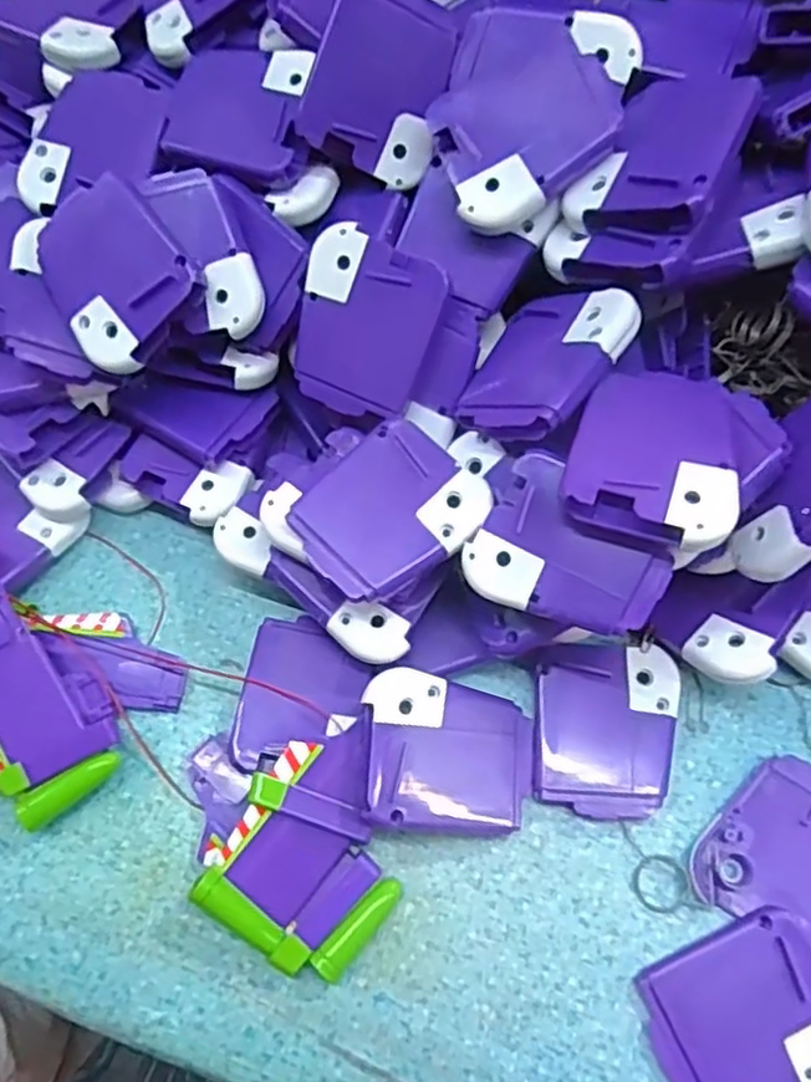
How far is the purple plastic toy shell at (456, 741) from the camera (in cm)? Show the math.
Edges: (370, 751), (532, 751)
True size ≈ 5.7 cm
Size in the image = 532 − 370 = 162 px
Focal length ≈ 790 px
Distance from the camera = focal length × true size ÷ size in the image = 790 × 5.7 ÷ 162 = 27.8 cm
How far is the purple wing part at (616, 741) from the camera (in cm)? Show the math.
Edges: (610, 642), (609, 820)
True size ≈ 6.6 cm
Size in the image = √((610 − 609)² + (820 − 642)²) = 178 px
Distance from the camera = focal length × true size ÷ size in the image = 790 × 6.6 ÷ 178 = 29.3 cm
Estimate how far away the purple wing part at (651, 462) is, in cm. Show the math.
Edges: (561, 487), (740, 487)
True size ≈ 5.8 cm
Size in the image = 740 − 561 = 179 px
Distance from the camera = focal length × true size ÷ size in the image = 790 × 5.8 ÷ 179 = 25.6 cm
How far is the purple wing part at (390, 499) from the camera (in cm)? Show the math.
Edges: (323, 578), (450, 455)
True size ≈ 6.1 cm
Size in the image = √((450 − 323)² + (578 − 455)²) = 177 px
Distance from the camera = focal length × true size ÷ size in the image = 790 × 6.1 ÷ 177 = 27.2 cm
